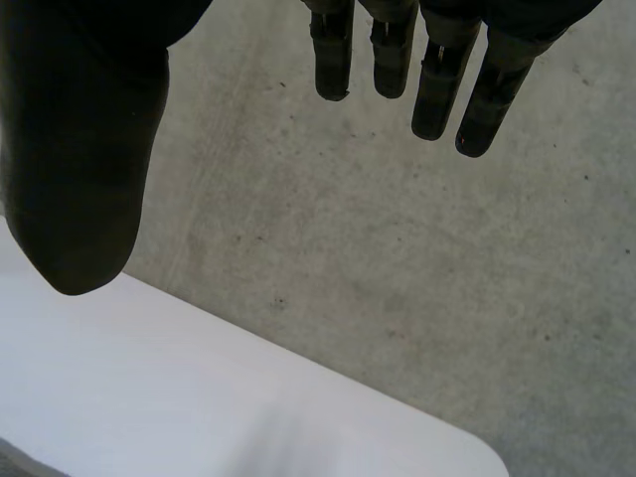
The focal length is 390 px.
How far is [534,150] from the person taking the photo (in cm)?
60.5

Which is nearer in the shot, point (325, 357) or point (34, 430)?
point (34, 430)

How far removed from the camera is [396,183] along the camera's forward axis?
2.118 ft

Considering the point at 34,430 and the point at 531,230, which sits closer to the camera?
the point at 34,430

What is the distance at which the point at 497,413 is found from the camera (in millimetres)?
664

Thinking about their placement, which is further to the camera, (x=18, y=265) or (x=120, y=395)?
(x=18, y=265)

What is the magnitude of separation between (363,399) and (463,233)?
0.32 meters

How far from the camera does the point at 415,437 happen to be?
609mm

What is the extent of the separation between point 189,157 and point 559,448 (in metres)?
0.81

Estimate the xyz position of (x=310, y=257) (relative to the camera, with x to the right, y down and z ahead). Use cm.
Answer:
(-0.7, 3.9, 68.3)

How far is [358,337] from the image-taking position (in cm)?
68.7

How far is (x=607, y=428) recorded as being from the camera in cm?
63.8

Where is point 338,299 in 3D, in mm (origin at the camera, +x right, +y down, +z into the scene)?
(42, 112, 684)

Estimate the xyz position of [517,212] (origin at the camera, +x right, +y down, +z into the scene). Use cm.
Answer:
(32.3, -3.7, 62.0)

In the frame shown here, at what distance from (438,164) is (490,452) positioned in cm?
48.2

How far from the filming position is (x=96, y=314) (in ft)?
1.89

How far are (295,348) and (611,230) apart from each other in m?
0.55

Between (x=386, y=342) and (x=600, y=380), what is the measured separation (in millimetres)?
348

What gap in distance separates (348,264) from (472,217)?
217 millimetres

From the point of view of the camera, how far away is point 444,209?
25.12 inches

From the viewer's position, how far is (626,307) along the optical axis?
0.61 meters
